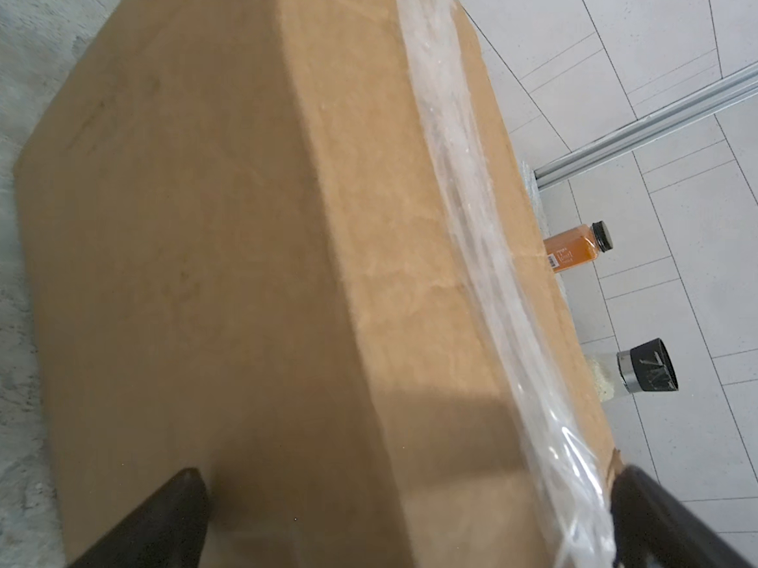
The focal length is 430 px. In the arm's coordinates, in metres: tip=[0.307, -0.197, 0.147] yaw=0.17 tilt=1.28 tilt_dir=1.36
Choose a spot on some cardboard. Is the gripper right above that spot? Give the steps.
Cardboard: at (262, 343)
Spot straight below the gripper: (404, 492)
Offset right in the image ≈ -0.037 m
Offset up in the image ≈ 0.022 m
Image right, in the arm's axes = (cos(yaw), sin(yaw)) = (cos(0.17), sin(0.17)) = (0.986, 0.169)
Image up, in the arm's axes = (-sin(yaw), cos(yaw)) = (-0.169, 0.986)
Move = offset right × image right + offset up × image up = -0.037 × (0.986, 0.169) + 0.022 × (-0.169, 0.986) = (-0.040, 0.015) m
Target = tip + move = (0.307, -0.197) + (-0.040, 0.015) = (0.267, -0.182) m
Distance to move = √((-0.040)² + 0.015²) = 0.043 m
Lined up (within 0.02 m)? 0.043 ≥ 0.02, so no
